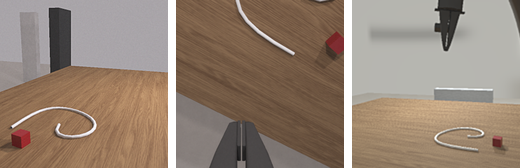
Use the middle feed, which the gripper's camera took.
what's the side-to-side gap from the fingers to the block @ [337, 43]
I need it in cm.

right: 17.2 centimeters

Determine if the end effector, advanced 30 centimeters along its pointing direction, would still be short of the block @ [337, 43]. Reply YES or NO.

NO

